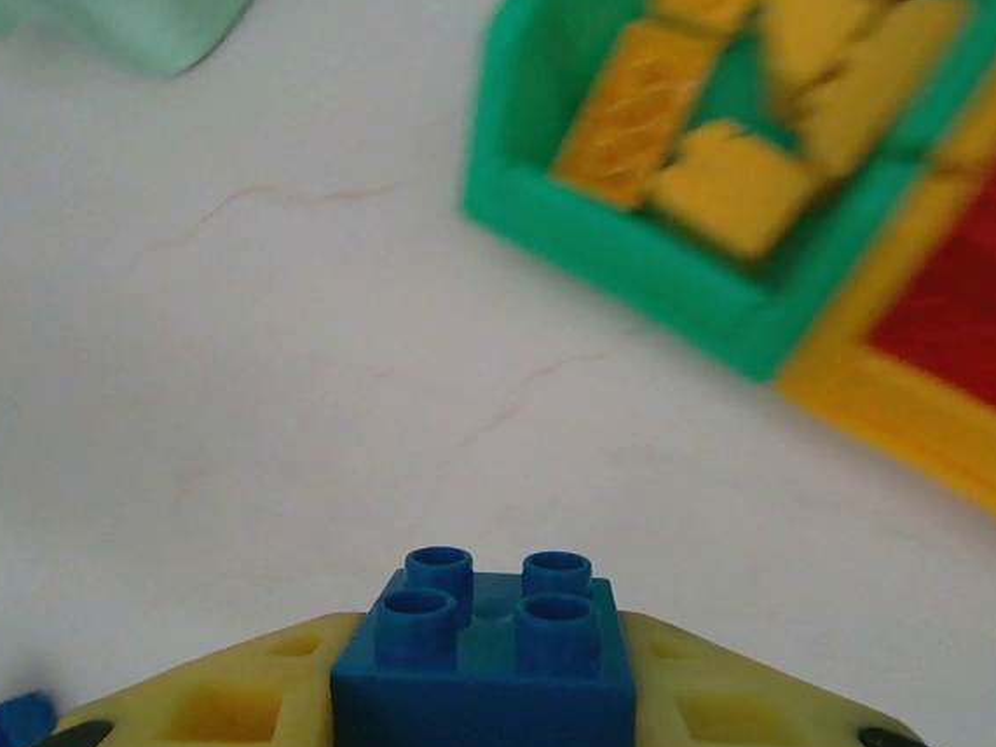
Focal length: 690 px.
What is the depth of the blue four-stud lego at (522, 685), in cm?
7.1
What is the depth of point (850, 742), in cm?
6.1
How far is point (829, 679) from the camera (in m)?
0.223
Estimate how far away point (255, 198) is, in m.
0.302
